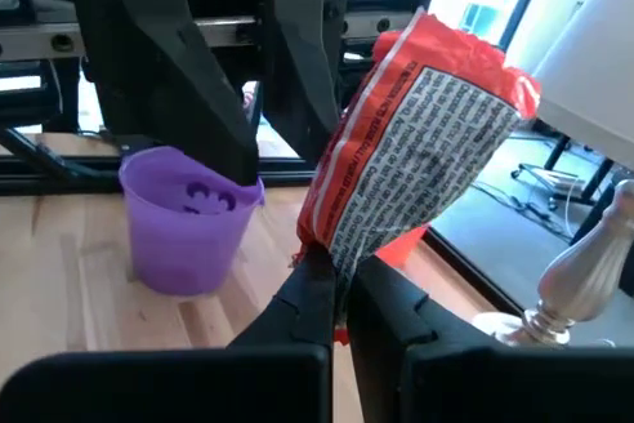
<question>Width of the orange-red wrapped candy at column 427, row 133 please.</question>
<answer>31mm</answer>
<question>What's your best estimate of how long the orange-red wrapped candy at column 427, row 133 is?</question>
<answer>50mm</answer>
<question>What's the distance to the orange-red wrapped candy at column 427, row 133 from the camera position?</question>
<answer>84mm</answer>
<question>Let me know the depth of the purple cup at column 190, row 222.</question>
<answer>394mm</answer>
